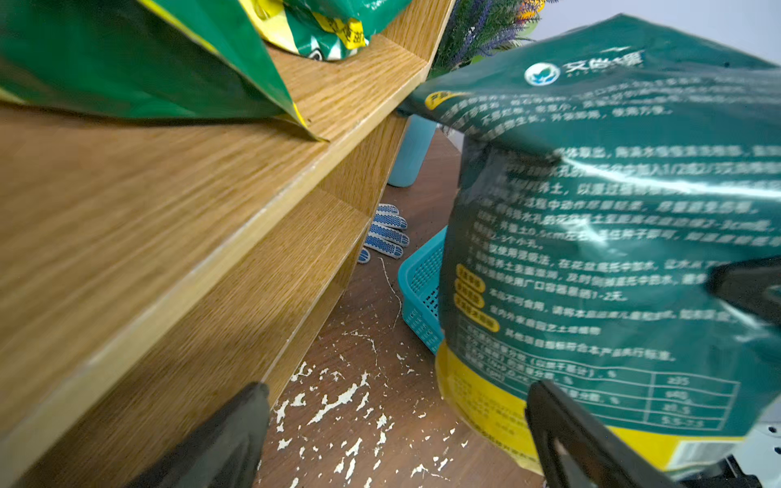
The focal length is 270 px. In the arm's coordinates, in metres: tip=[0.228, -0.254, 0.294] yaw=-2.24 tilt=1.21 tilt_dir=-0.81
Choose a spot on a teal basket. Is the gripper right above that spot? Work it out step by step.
Teal basket: pixel (419, 271)
Where the gripper would land: (305, 463)
Offset right in the image ≈ 0.113 m
Offset up in the image ≈ 0.207 m
Image right, in the arm's axes = (cos(yaw), sin(yaw)) = (cos(-2.24), sin(-2.24)) = (-0.620, -0.784)
Image up, in the arm's axes = (-sin(yaw), cos(yaw)) = (0.784, -0.620)
Move = offset right * image right + offset up * image up = 0.113 * (-0.620, -0.784) + 0.207 * (0.784, -0.620) = (0.092, -0.217) m
Target = tip + move = (0.228, -0.254) + (0.092, -0.217) = (0.320, -0.471) m
Length of the move = sqrt(0.092^2 + (-0.217)^2) = 0.236 m
Lined up (within 0.02 m)? 0.236 >= 0.02, so no
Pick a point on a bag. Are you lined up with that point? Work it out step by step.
Bag: pixel (619, 123)
Where the gripper would land: (305, 463)
Offset right in the image ≈ 0.077 m
Offset up in the image ≈ 0.089 m
Image right, in the arm's axes = (cos(yaw), sin(yaw)) = (cos(-2.24), sin(-2.24)) = (-0.620, -0.784)
Image up, in the arm's axes = (-sin(yaw), cos(yaw)) = (0.784, -0.620)
Move = offset right * image right + offset up * image up = 0.077 * (-0.620, -0.784) + 0.089 * (0.784, -0.620) = (0.022, -0.116) m
Target = tip + move = (0.228, -0.254) + (0.022, -0.116) = (0.250, -0.370) m
Length of the move = sqrt(0.022^2 + (-0.116)^2) = 0.118 m
Lined up (within 0.02 m)? 0.118 >= 0.02, so no
